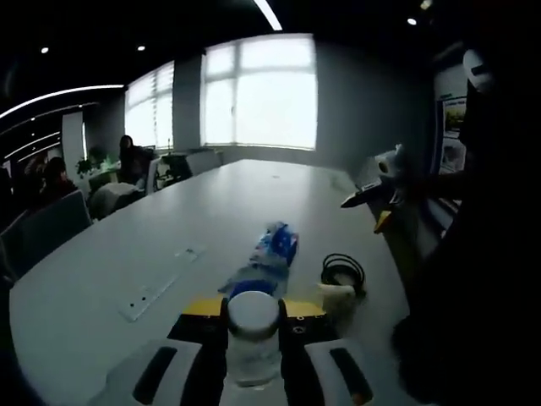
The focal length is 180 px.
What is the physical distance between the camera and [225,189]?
973mm

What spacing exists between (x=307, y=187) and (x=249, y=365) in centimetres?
95.4

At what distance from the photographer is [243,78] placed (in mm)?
2120

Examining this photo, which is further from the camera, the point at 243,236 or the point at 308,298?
the point at 243,236

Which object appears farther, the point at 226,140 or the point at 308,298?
the point at 226,140

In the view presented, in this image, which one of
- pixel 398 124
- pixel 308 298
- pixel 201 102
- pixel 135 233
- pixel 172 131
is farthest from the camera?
pixel 172 131

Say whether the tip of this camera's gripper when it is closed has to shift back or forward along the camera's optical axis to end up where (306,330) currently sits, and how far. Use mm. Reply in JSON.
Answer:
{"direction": "back", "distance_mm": 57}

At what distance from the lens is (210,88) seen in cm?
236.5

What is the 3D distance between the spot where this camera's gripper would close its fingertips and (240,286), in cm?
25.5

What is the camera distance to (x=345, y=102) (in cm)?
175.1

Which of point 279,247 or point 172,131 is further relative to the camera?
point 172,131

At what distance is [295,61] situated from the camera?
1758mm

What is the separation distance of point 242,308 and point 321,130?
237.2 cm

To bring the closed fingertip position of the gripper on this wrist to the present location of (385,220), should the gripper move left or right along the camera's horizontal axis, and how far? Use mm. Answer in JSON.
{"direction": "right", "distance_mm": 225}

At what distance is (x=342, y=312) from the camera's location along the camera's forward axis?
0.301 metres

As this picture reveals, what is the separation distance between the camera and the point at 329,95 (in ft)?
5.868

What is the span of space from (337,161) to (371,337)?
2231mm

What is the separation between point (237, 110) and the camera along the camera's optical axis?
7.818 feet

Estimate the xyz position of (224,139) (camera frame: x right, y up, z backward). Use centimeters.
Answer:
(-61.5, 120.2, -268.0)

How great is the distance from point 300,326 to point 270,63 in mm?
2840

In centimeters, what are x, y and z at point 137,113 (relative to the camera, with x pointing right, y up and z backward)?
(-300.6, 239.7, -302.4)

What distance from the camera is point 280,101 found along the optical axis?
210.7 cm

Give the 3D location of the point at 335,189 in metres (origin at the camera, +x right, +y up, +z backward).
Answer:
(0.443, 0.150, -1.025)

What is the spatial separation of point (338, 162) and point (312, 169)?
0.874 m

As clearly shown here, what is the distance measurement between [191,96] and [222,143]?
1.134 metres

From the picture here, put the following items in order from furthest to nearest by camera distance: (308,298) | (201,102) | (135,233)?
(201,102), (135,233), (308,298)

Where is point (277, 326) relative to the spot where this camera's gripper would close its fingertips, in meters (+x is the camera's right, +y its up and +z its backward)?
(0.011, -0.013, 0.038)
